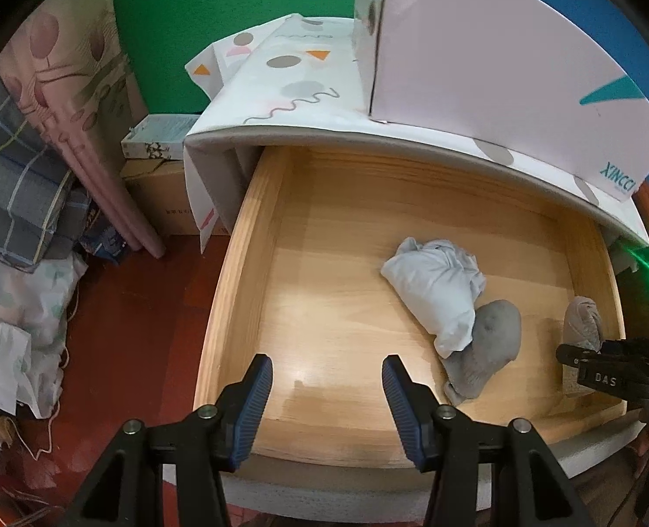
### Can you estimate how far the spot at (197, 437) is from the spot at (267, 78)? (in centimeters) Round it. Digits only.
23

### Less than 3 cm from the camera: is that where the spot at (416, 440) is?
no

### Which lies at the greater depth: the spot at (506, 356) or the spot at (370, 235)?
spot at (370, 235)

